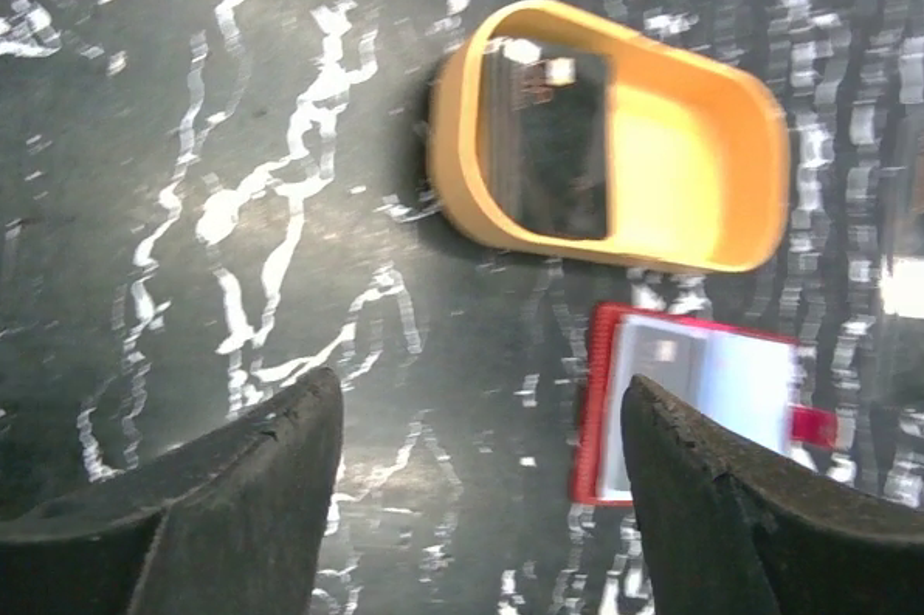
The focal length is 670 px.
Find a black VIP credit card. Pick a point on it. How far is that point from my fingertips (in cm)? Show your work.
Where the fingertips would meet: at (479, 388), depth ≈ 14.9 cm
Black VIP credit card: at (544, 78), depth ≈ 29.3 cm
Forward = object depth - fingertip depth = 29.3 - 14.9 = 14.4 cm
Right of the fingertips ≈ 2.6 cm
Down from the fingertips ≈ -11.9 cm
Total distance = sqrt(forward^2 + right^2 + down^2) = sqrt(14.4^2 + 2.6^2 + (-11.9)^2) = 18.9 cm
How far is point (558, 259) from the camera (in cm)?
33.5
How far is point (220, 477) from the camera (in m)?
0.086
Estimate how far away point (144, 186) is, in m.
0.244
